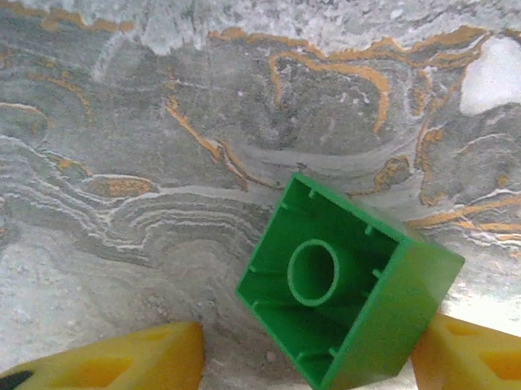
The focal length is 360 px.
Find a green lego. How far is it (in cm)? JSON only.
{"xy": [346, 287], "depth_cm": 7.2}
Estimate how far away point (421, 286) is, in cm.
7.4
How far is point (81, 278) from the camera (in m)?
0.09
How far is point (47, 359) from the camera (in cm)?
6.8
